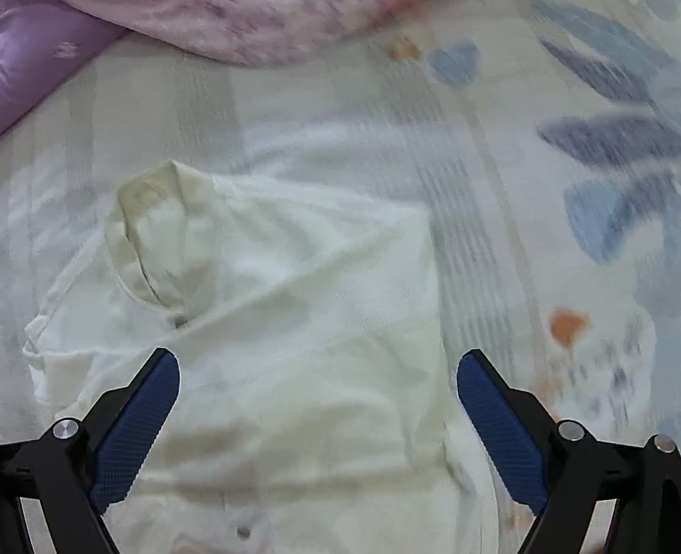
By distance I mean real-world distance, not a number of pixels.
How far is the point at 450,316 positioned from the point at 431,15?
0.355 metres

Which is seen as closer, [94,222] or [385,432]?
[385,432]

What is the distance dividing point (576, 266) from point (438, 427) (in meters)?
0.214

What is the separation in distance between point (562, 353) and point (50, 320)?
0.630 meters

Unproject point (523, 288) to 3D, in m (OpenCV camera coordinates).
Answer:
(0.182, 0.013, 0.341)

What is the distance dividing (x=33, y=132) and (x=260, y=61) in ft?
1.383

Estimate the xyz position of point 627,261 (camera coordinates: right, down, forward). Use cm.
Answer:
(32.0, -1.1, 32.6)

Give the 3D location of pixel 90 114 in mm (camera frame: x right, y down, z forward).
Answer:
(-362, -233, 415)

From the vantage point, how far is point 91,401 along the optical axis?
37.9 cm

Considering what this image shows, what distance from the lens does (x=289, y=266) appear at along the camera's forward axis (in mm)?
358

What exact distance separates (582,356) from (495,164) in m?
0.224

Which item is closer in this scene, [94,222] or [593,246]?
[593,246]

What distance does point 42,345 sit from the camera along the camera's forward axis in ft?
1.281

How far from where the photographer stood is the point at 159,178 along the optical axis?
14.72 inches

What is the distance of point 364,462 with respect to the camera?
1.134ft

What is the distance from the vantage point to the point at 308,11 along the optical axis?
0.334 metres

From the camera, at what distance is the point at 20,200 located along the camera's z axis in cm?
42.6

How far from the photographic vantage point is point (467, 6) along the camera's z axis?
0.361 meters

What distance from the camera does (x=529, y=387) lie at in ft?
1.100

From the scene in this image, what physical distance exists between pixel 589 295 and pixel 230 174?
410mm
